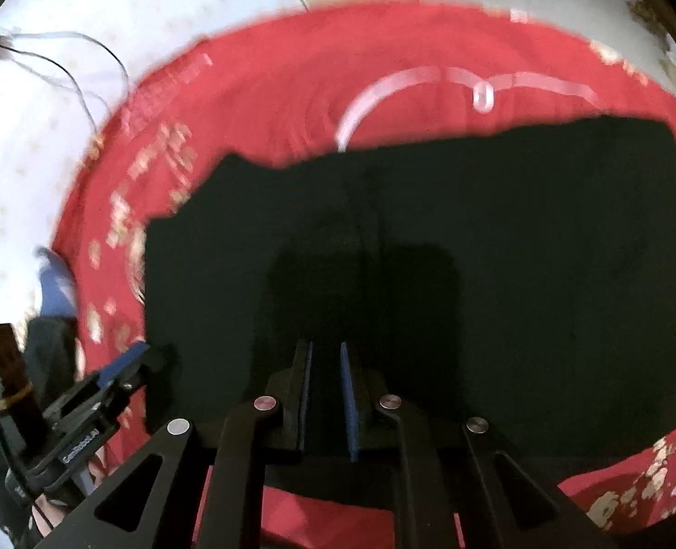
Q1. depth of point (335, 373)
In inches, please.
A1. It's 5.4 inches away.

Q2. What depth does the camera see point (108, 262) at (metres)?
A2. Looks like 0.304 metres.

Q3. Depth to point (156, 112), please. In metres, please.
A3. It's 0.353 metres away.

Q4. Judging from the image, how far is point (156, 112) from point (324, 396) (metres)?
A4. Straight line: 0.509 metres.

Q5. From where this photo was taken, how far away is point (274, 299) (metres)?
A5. Around 0.161 metres.

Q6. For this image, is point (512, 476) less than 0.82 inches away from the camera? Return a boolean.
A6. False

